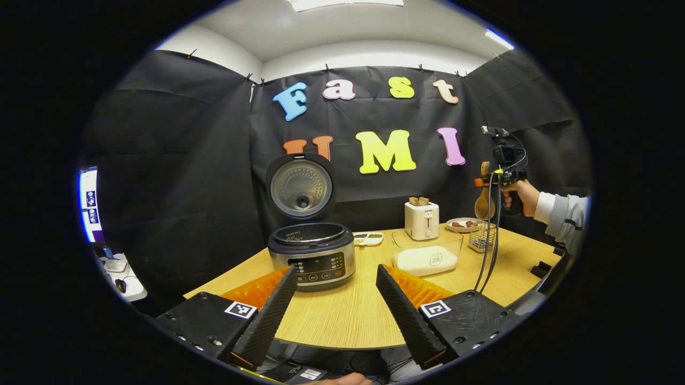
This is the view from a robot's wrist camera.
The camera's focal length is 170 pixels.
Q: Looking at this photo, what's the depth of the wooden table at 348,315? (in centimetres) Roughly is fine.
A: Approx. 25 cm.
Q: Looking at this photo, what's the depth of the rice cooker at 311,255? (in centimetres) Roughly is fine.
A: Approx. 33 cm.
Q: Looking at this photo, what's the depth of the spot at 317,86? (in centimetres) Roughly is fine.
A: Approx. 107 cm.
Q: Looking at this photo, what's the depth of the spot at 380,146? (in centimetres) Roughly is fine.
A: Approx. 99 cm.
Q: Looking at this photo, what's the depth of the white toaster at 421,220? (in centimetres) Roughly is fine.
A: Approx. 60 cm.
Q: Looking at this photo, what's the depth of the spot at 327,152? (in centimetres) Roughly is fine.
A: Approx. 102 cm.
